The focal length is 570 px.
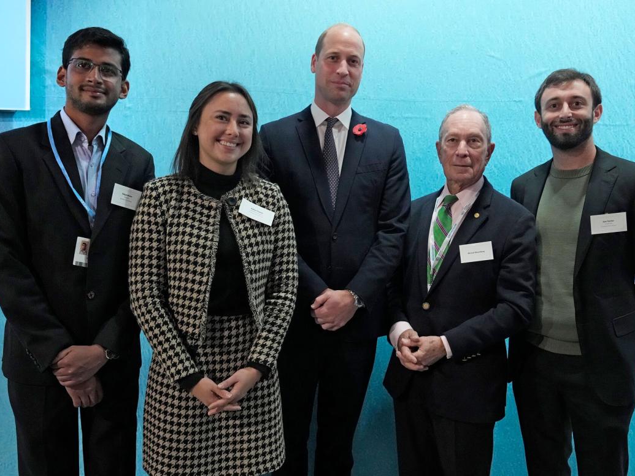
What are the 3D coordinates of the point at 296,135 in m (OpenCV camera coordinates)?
(-0.09, -0.43, 2.42)

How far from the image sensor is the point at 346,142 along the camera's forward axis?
2.40 metres

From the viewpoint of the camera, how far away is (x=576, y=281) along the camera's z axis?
2.24 m

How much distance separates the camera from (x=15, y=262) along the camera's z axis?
6.16 feet

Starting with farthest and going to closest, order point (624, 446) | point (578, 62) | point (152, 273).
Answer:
point (578, 62)
point (624, 446)
point (152, 273)

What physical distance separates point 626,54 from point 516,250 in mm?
1499

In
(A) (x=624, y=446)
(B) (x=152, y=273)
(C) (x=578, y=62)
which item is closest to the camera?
(B) (x=152, y=273)

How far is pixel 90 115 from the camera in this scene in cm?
207

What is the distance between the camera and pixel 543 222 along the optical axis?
7.79ft

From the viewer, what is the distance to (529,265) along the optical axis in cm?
217

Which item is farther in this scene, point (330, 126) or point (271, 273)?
point (330, 126)

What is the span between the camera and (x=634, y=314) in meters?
2.27

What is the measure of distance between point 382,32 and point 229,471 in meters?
2.24

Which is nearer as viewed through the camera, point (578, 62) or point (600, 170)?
point (600, 170)

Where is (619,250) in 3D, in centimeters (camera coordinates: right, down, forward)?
(118, 5, 224)

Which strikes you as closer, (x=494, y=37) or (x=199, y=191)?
(x=199, y=191)

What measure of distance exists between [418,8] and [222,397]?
2235mm

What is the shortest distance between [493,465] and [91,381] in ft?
7.19

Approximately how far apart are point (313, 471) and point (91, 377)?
4.21 ft

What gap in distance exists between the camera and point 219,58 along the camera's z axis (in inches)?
117

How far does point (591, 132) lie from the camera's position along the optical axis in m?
2.37

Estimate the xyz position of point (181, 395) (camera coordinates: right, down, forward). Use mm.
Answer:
(-429, 498, 1818)

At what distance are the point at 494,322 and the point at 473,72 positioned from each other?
58.5 inches
